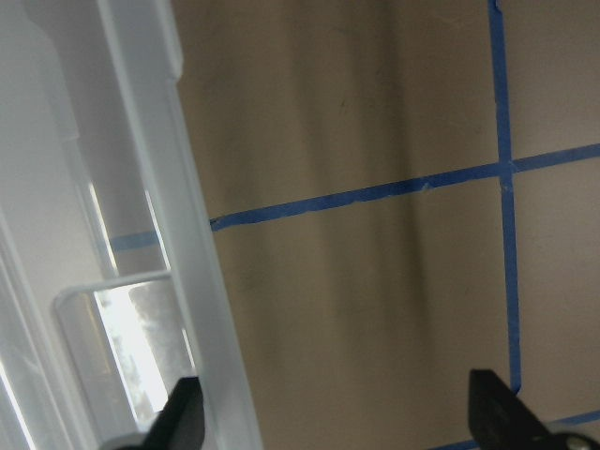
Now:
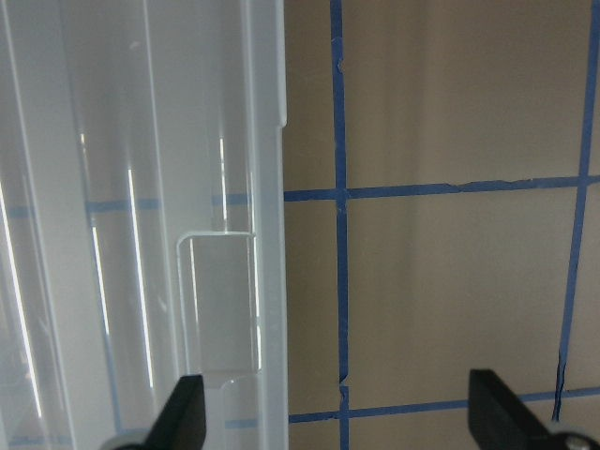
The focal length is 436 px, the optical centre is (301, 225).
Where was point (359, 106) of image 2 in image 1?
[524, 52]
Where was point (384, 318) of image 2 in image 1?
[563, 313]
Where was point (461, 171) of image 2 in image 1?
out of view
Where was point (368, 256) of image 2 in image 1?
[542, 241]
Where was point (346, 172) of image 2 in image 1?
[511, 140]
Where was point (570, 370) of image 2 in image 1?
out of view
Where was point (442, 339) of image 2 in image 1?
out of view
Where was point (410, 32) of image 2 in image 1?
out of view
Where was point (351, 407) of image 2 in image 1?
hidden
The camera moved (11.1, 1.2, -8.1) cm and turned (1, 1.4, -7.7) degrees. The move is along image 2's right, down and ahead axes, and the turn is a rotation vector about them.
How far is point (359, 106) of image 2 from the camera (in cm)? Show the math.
Same point in image 1: (524, 52)
Lens distortion: small
Corrected for the turn = (524, 52) rotated by (-1, -1.4, 7.7) degrees = (530, 93)
Parallax in x = 530 - 359 = 171 px
Pixels from centre = 530 - 301 = 229 px
Depth = (focal length · move right - pixels from centre · move ahead) / parallax = (436 · 11.1 - 229 · (-8.1)) / 171 = (4839.6 - (-1854.9)) / 171 = 6694.5 / 171 = 39.1 cm
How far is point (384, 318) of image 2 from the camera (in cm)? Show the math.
Same point in image 1: (563, 313)
Lens distortion: small
Corrected for the turn = (563, 313) rotated by (-1, -1.4, 7.7) degrees = (535, 353)
Parallax in x = 535 - 384 = 151 px
Pixels from centre = 535 - 301 = 234 px
Depth = (focal length · move right - pixels from centre · move ahead) / parallax = (436 · 11.1 - 234 · (-8.1)) / 151 = (4839.6 - (-1895.4)) / 151 = 6735 / 151 = 44.6 cm
